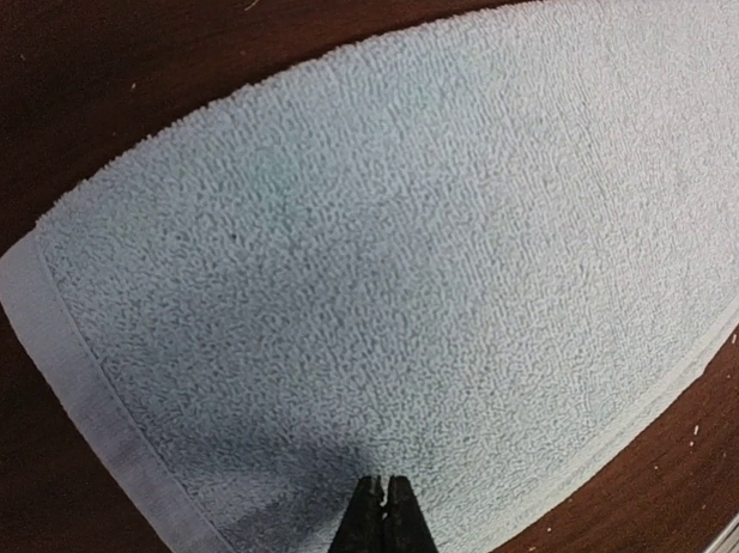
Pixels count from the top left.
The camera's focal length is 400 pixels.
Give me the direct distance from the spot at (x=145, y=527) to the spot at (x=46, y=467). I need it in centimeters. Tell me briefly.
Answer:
It comes to 3.6 centimeters.
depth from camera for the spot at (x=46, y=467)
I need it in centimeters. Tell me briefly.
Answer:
It's 8.5 centimeters away.
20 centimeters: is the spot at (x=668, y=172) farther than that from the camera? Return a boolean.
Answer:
false
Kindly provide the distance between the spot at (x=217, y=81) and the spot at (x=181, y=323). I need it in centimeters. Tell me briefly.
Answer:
approx 6.3 centimeters
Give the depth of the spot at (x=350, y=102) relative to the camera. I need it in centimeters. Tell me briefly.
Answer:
It's roughly 10.0 centimeters from the lens.
